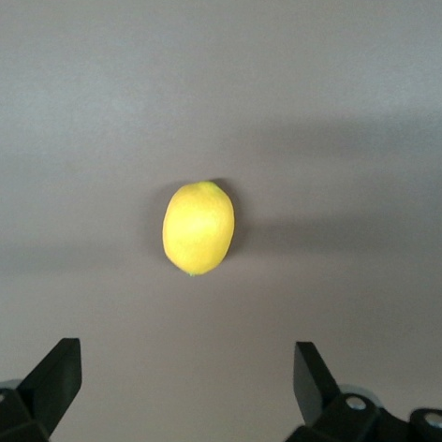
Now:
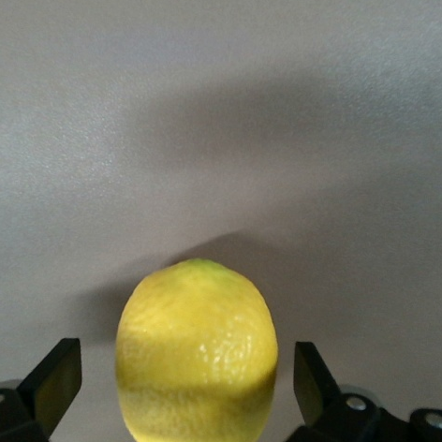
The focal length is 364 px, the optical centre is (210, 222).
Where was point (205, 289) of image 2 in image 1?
[209, 191]
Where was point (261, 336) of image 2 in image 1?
[227, 215]
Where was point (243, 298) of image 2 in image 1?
[223, 199]
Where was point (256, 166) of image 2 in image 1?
[242, 148]
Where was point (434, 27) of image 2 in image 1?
[332, 103]
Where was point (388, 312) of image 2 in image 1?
[291, 231]
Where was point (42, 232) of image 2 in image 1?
[137, 159]
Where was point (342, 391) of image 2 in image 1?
on the gripper
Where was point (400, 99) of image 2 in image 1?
[312, 131]
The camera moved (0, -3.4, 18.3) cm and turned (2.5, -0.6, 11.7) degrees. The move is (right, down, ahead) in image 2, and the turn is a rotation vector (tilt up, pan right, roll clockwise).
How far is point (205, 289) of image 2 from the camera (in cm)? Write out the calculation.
Same point in image 1: (209, 191)
Lens distortion: small
Without the rotation = (209, 191) rotated by (-2.5, 0.6, -11.7) degrees = (208, 207)
Disparity in y = 207 - 289 = -82 px
Pixels from centre = 207 - 222 = -15 px
Depth = (focal length × move down - pixels from centre × move ahead) / disparity = (364 × (-3.4) - (-15) × 18.3) / (-82) = (-1237.6 - (-274.5)) / (-82) = -963.1 / (-82) = 11.7 cm
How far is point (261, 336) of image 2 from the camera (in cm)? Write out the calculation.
Same point in image 1: (227, 215)
Lens distortion: small
Without the rotation = (227, 215) rotated by (-2.5, 0.6, -11.7) degrees = (231, 227)
Disparity in y = 227 - 336 = -109 px
Pixels from centre = 227 - 222 = 5 px
Depth = (focal length × move down - pixels from centre × move ahead) / disparity = (364 × (-3.4) - 5 × 18.3) / (-109) = (-1237.6 - 91.5) / (-109) = -1329.1 / (-109) = 12.2 cm
